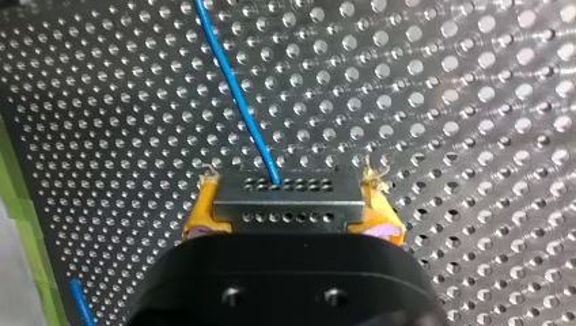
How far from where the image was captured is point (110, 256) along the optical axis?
1.426 feet

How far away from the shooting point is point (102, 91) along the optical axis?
0.360 metres

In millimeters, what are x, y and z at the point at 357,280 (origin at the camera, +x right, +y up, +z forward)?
(13, -21, 77)

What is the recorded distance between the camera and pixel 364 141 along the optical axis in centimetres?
28.1

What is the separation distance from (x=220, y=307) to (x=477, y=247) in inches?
9.77

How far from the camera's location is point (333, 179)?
12.5 centimetres

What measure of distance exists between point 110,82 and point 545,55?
0.321m

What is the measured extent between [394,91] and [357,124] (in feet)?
0.107

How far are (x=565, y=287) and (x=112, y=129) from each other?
0.373 metres

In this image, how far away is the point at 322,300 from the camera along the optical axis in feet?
0.241

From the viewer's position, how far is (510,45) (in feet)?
0.750

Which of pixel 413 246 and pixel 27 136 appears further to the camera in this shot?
pixel 27 136

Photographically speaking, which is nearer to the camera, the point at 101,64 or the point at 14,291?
the point at 101,64

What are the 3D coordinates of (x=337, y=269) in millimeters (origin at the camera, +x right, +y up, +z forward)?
(10, -20, 80)

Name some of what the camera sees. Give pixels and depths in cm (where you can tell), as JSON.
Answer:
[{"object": "connector", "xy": [284, 184], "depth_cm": 12.4}, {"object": "blue cable", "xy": [234, 88]}]

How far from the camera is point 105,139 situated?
37.9cm

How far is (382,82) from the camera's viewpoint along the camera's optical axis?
263mm

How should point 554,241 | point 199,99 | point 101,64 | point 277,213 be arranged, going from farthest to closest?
point 101,64, point 199,99, point 554,241, point 277,213
